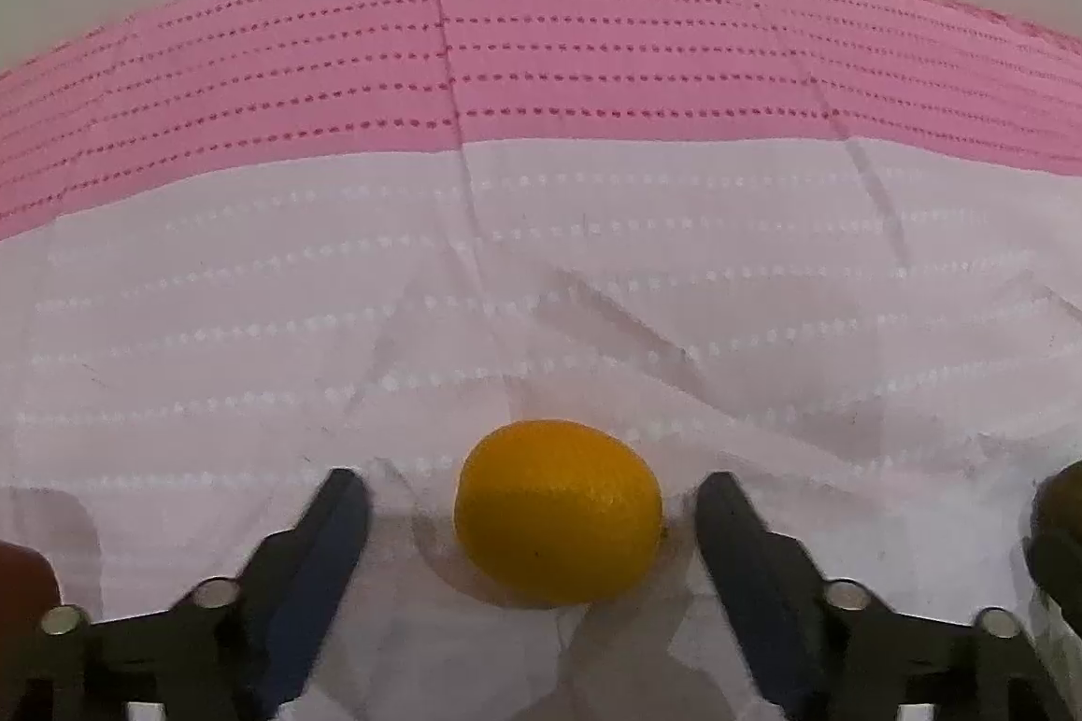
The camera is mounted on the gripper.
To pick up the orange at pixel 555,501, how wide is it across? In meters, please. 0.039 meters
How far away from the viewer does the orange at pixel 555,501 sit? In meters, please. 0.095 meters
